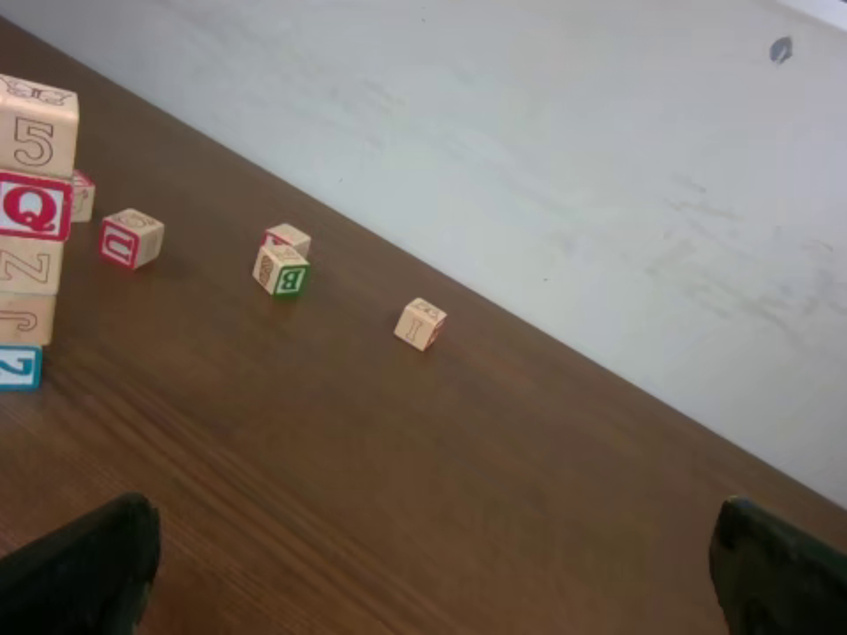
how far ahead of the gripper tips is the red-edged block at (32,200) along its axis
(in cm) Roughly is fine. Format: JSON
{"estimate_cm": 17}

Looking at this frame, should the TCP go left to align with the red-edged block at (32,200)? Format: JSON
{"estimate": true}

